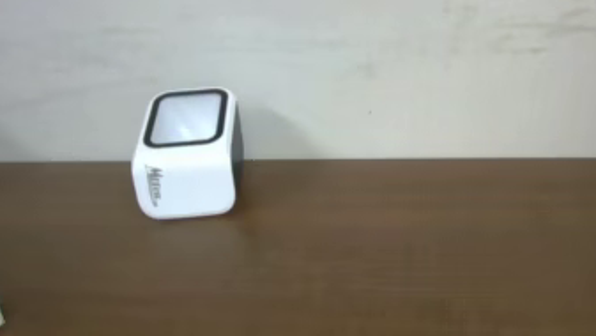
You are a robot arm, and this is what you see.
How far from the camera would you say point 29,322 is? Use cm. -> 43.3 cm
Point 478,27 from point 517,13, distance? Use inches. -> 1.5 in
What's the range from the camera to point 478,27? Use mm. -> 550 mm
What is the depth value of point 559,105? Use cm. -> 55.9 cm
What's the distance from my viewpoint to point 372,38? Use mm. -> 581 mm
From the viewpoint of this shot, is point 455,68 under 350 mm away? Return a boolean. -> false
